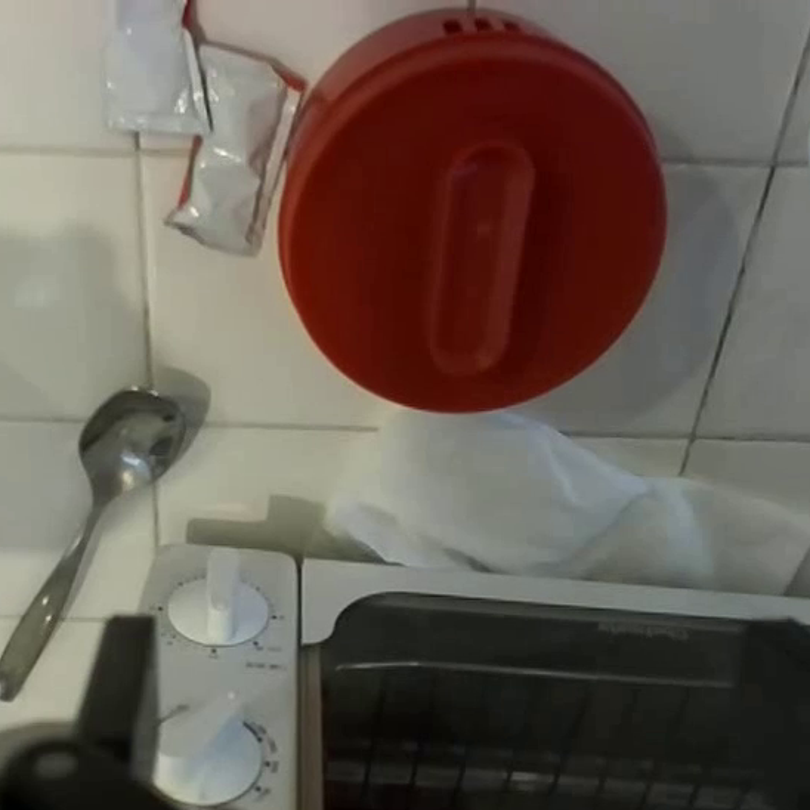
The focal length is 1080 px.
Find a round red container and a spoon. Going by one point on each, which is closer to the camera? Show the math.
Round red container: pixel (470, 223), depth ≈ 32.5 cm
Spoon: pixel (135, 426), depth ≈ 42.8 cm
Comparison: 32.5 < 42.8
Closer to the camera: round red container
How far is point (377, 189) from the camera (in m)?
0.325
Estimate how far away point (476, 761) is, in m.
0.501
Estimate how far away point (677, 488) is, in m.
0.455
